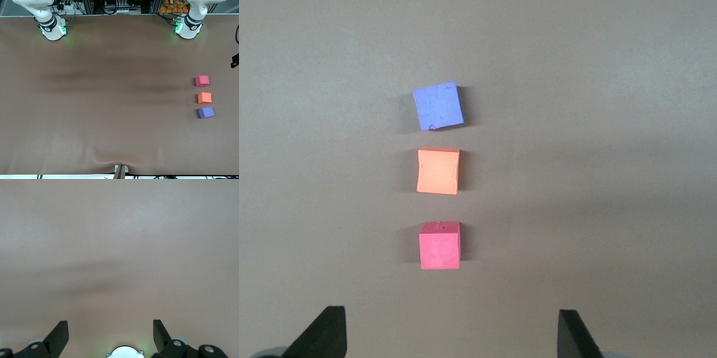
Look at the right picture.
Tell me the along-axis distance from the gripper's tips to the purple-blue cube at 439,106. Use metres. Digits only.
0.367
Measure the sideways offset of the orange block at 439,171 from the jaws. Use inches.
left 1.8
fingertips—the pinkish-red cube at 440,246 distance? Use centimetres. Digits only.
39.6
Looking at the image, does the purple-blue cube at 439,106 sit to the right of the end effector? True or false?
False
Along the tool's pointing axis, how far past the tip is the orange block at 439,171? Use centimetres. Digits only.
38.7
